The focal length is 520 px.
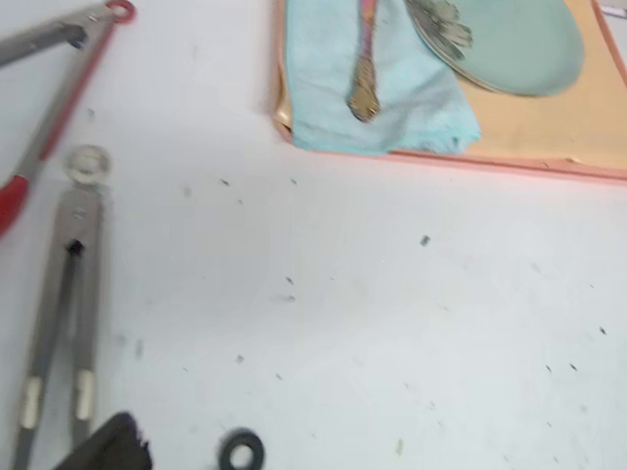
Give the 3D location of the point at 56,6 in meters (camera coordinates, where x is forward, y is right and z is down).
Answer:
(0.398, -0.189, -0.162)

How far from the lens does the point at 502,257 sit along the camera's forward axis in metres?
0.394

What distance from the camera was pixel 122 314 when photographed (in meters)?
0.326

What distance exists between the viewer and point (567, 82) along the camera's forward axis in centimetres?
45.3

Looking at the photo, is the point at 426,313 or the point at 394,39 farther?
the point at 394,39

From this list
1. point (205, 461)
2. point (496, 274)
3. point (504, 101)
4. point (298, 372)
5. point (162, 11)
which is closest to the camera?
point (205, 461)

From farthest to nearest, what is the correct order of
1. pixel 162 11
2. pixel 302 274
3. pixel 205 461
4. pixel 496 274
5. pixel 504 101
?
pixel 504 101
pixel 162 11
pixel 496 274
pixel 302 274
pixel 205 461

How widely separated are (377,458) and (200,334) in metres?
0.122

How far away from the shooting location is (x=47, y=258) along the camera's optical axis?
32.7 cm

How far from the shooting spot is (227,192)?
367mm

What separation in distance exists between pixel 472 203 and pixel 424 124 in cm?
7.4

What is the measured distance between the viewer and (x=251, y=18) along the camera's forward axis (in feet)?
1.430

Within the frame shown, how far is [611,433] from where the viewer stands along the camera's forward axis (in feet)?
1.168

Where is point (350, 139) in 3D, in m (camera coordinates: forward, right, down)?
(0.384, 0.029, -0.068)

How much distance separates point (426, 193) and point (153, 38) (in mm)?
239

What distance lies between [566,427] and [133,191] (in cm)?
32.0

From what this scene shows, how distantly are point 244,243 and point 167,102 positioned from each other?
11.6cm

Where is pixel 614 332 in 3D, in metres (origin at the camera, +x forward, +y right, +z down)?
(0.388, 0.232, 0.070)

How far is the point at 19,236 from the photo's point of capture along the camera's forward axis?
33.1 centimetres

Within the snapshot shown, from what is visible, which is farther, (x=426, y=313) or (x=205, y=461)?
(x=426, y=313)

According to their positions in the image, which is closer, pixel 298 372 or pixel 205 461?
pixel 205 461

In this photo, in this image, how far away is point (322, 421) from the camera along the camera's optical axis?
32.5cm

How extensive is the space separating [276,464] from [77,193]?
7.23 inches
